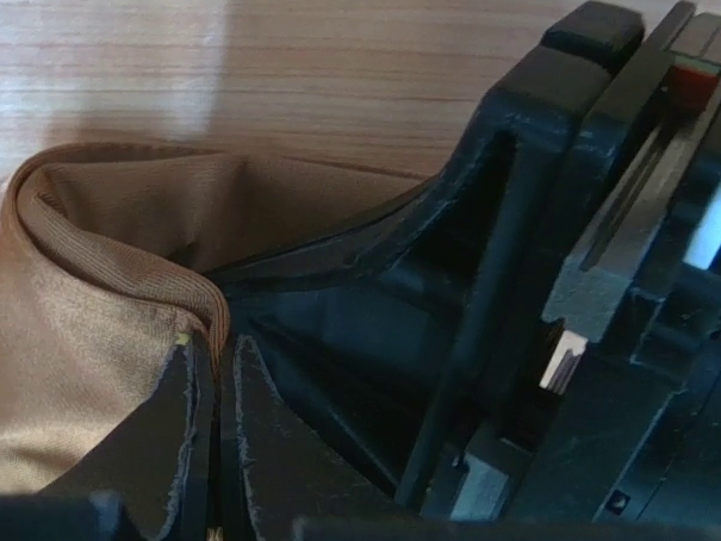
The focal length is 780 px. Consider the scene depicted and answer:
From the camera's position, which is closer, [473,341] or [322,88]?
[473,341]

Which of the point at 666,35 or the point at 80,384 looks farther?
the point at 80,384

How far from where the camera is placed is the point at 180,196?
180mm

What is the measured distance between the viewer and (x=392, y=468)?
149mm

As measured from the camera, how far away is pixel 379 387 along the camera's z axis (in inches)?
6.00

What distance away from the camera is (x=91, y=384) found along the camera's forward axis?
0.16 meters

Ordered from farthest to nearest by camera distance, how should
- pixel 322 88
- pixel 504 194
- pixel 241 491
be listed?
pixel 322 88, pixel 504 194, pixel 241 491

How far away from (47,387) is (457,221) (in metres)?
0.10

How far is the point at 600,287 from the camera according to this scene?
9.6 cm

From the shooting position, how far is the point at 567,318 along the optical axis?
0.10m

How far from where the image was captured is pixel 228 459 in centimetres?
8.7

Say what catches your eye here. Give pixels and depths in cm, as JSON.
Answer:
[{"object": "napkin", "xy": [76, 339], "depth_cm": 15.4}]

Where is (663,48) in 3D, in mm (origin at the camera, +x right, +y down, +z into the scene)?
(43, -32, 121)

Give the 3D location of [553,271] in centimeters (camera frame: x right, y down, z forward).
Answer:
(2.5, 0.0, 10.9)

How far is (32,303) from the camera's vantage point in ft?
0.51

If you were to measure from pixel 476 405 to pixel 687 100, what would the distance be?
5.3 centimetres

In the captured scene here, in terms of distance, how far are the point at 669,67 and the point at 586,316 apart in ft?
0.13

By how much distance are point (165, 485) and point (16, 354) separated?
104 mm
